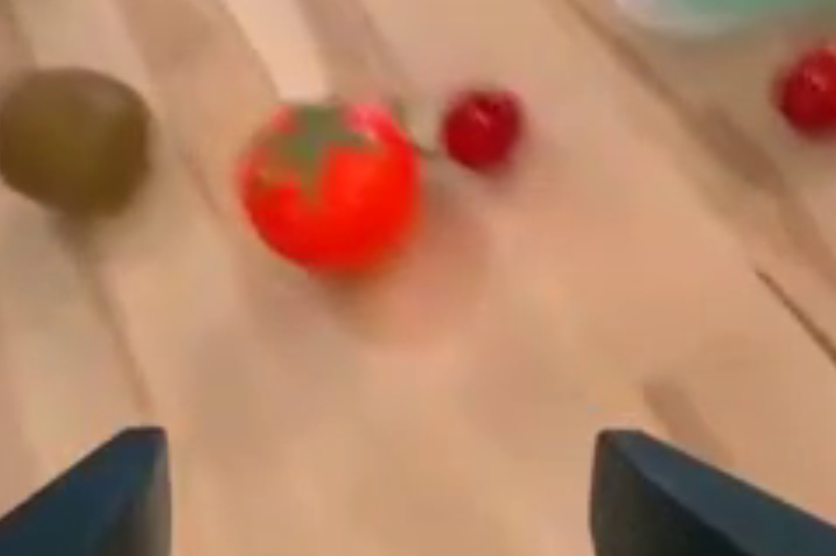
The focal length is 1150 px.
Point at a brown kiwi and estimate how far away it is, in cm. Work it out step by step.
Pixel: (71, 117)
Edge pixels: (68, 68), (68, 215)
Apparent size = 215 − 68 = 147 px
Actual size ≈ 5.3 cm
Depth = focal length × actual size ÷ apparent size = 1150 × 5.3 ÷ 147 = 41.5 cm
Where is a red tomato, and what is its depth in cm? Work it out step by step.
Pixel: (327, 169)
Edge pixels: (239, 187), (418, 187)
Apparent size = 418 − 239 = 179 px
Actual size ≈ 5.3 cm
Depth = focal length × actual size ÷ apparent size = 1150 × 5.3 ÷ 179 = 34.1 cm
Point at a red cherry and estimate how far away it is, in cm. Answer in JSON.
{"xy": [823, 92], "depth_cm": 30.0}
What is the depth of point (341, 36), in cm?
41.8
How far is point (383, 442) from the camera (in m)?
0.33
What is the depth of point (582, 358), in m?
0.31
